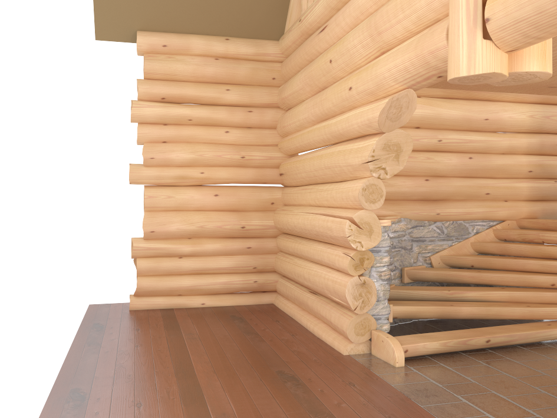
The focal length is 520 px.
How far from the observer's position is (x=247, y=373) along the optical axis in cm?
522

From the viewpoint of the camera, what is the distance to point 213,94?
27.4ft

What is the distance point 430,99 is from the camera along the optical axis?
742 centimetres

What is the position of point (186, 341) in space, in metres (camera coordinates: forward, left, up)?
(6.40, 1.13, -1.62)

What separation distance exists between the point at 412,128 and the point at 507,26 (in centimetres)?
408

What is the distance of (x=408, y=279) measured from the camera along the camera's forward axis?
24.0ft

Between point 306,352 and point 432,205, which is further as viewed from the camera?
point 432,205

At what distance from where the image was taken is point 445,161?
7.46 m

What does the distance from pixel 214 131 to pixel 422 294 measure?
13.4ft

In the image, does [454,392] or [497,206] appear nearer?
[454,392]

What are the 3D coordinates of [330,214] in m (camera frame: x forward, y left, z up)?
(6.34, -0.64, -0.06)

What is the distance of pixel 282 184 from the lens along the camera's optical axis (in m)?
8.94

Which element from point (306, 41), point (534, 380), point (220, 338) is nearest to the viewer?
point (534, 380)

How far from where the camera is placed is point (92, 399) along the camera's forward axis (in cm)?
453

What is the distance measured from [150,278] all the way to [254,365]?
3368 millimetres

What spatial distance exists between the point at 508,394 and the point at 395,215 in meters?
3.10

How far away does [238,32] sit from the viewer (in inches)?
335

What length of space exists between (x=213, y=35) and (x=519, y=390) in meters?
6.63

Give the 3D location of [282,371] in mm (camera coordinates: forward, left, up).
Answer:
(5295, -36, -1640)

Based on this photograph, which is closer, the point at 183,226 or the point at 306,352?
the point at 306,352

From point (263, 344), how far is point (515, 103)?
5135 mm

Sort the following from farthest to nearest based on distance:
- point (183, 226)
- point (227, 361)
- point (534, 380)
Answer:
point (183, 226)
point (227, 361)
point (534, 380)

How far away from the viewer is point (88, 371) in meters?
5.27
